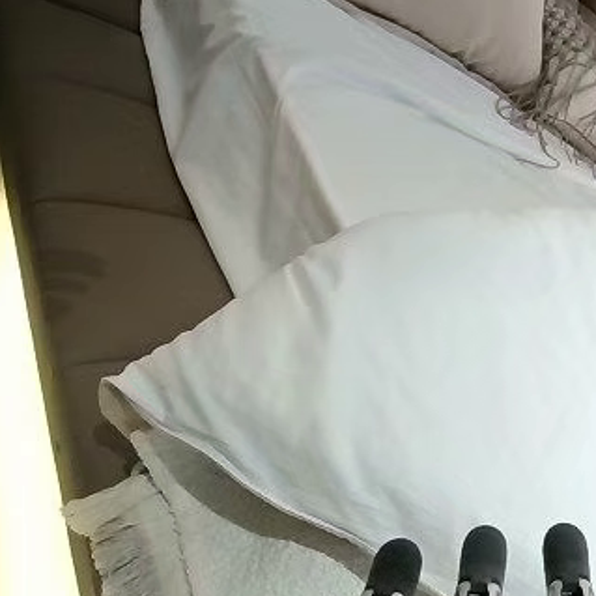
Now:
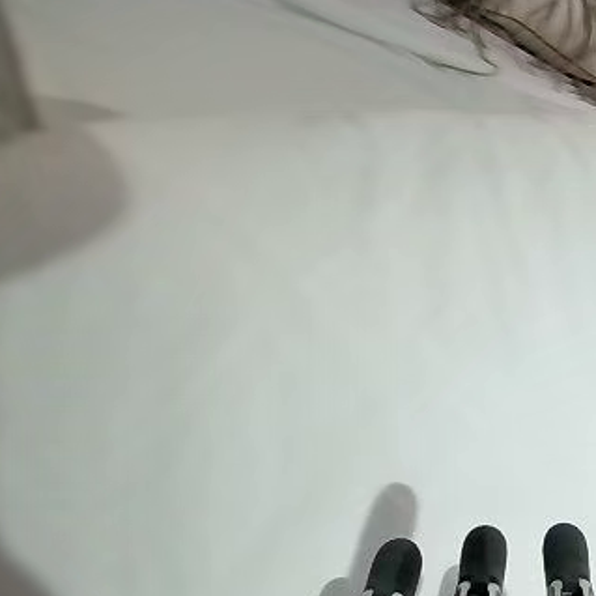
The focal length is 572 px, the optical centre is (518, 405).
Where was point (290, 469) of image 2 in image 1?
[544, 419]
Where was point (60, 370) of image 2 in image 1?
[431, 357]
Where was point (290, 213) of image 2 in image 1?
[510, 278]
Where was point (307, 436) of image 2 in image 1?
[547, 403]
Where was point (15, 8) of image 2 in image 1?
[293, 124]
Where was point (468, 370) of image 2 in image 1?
out of view
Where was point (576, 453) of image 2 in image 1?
out of view
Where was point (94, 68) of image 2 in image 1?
[349, 170]
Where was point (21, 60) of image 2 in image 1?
[301, 161]
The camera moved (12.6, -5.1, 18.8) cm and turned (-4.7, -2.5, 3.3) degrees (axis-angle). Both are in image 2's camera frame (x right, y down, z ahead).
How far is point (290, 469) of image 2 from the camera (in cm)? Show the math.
Match in image 1: (544, 419)
Lens distortion: small
With the camera's turn undone = (544, 419) rotated by (4.7, 2.5, -3.3) degrees = (569, 370)
Parallax in x = 569 − 290 = 279 px
Pixels from centre = 569 − 518 = 51 px
Depth = (focal length × move right − pixels from centre × move ahead) / parallax = (572 × 12.6 − 51 × 18.8) / 279 = (7207.2 − 958.8) / 279 = 6248.4 / 279 = 22.4 cm
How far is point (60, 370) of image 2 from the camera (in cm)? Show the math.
Match in image 1: (431, 357)
Lens distortion: small
With the camera's turn undone = (431, 357) rotated by (4.7, 2.5, -3.3) degrees = (452, 314)
Parallax in x = 452 − 60 = 392 px
Pixels from centre = 452 − 518 = -66 px
Depth = (focal length × move right − pixels from centre × move ahead) / parallax = (572 × 12.6 − (-66) × 18.8) / 392 = (7207.2 − (-1240.8)) / 392 = 8448 / 392 = 21.6 cm
